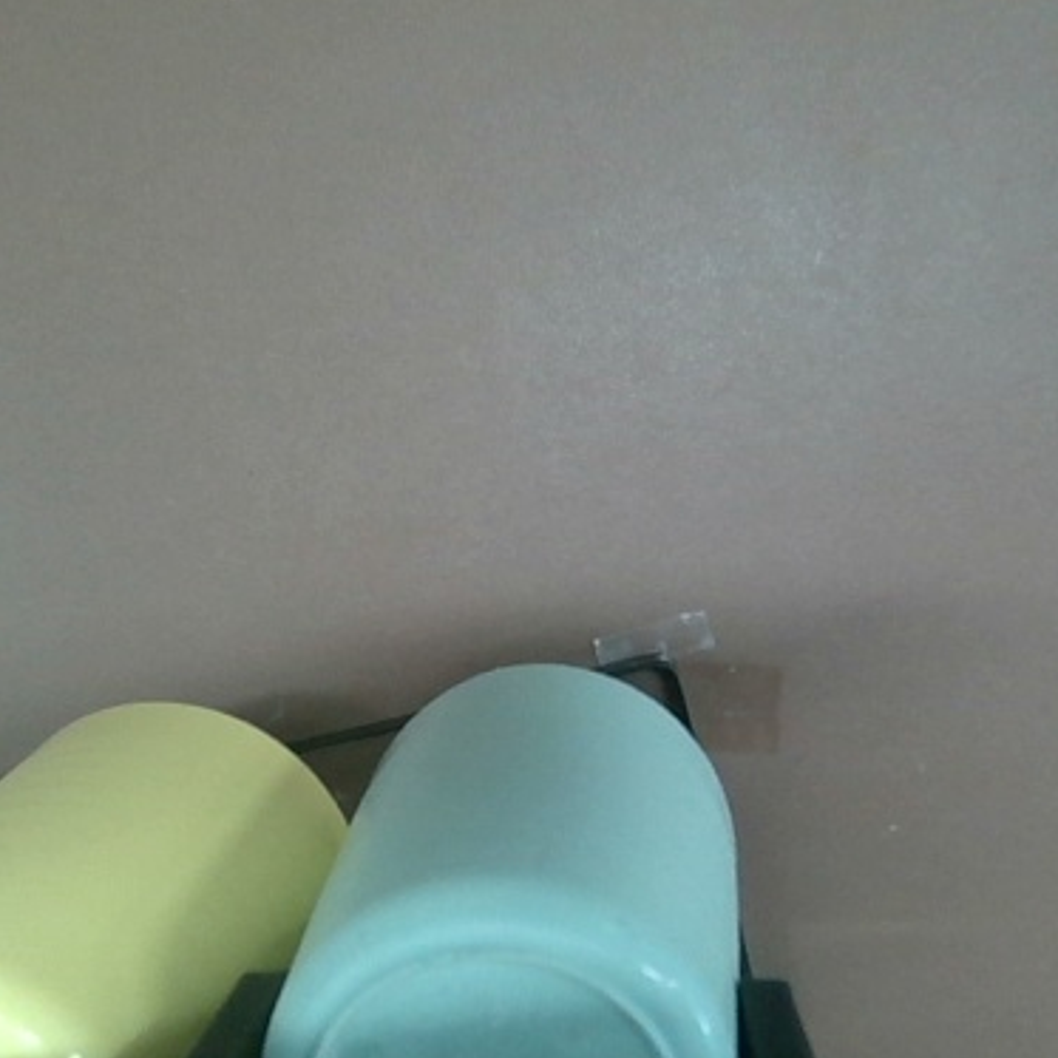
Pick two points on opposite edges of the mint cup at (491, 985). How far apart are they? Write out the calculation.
Real span ≈ 5.4 cm
Edges: (287, 985), (738, 985)
Apparent span = 738 - 287 = 451 px
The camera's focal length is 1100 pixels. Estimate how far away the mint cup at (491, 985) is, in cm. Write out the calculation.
Distance from the camera = focal length · real span / apparent span = 1100 · 5.4 / 451 = 13.2 cm
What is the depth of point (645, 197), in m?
0.271
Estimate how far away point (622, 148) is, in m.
0.270
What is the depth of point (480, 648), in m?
0.287
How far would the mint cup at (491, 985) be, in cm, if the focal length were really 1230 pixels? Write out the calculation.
Distance from the camera = focal length · real span / apparent span = 1230 · 5.4 / 451 = 14.7 cm
